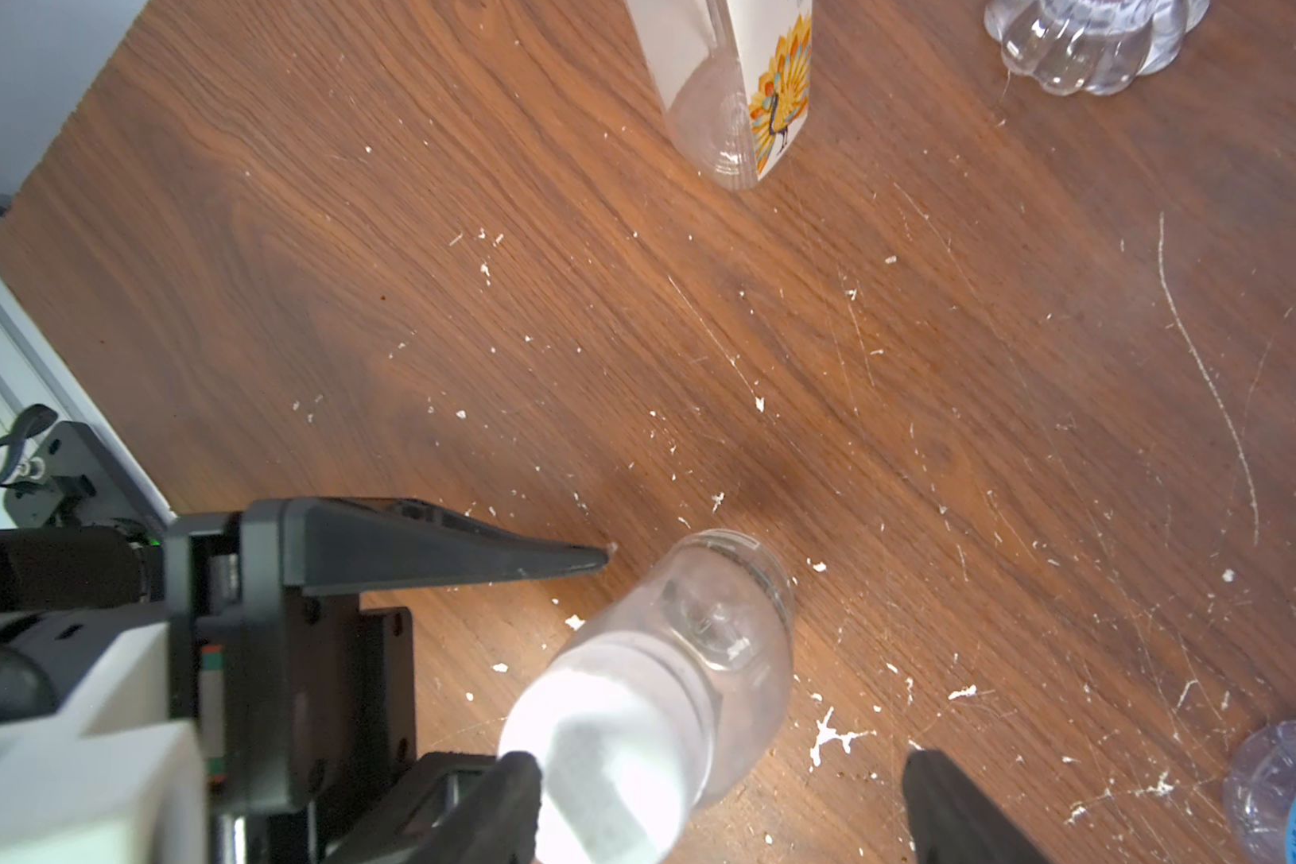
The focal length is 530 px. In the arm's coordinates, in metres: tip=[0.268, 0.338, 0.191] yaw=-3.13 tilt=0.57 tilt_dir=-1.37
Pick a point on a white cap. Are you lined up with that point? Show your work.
White cap: at (606, 722)
Going straight down, the gripper lands at: (708, 758)
Gap right in the picture ≈ -0.020 m
Gap up in the picture ≈ 0.006 m
Picture right, in the arm's axes = (cos(yaw), sin(yaw)) = (cos(-3.13), sin(-3.13)) = (-1.000, -0.012)
Picture up, in the arm's axes = (-sin(yaw), cos(yaw)) = (0.012, -1.000)
Move = gap right × picture right + gap up × picture up = -0.020 × (-1.000, -0.012) + 0.006 × (0.012, -1.000) = (0.020, -0.006) m
Target = tip + move = (0.268, 0.338) + (0.020, -0.006) = (0.288, 0.332) m
Distance to move = √(0.020² + (-0.006)²) = 0.021 m
Lined up (within 0.02 m)? 0.021 ≥ 0.02, so no
